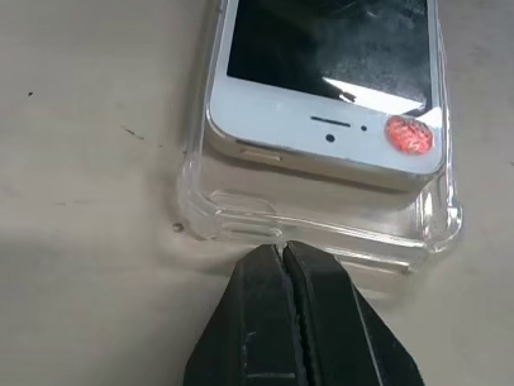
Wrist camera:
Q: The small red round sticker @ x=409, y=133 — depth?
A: Approx. 11 centimetres
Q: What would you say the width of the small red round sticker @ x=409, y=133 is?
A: Approx. 1 centimetre
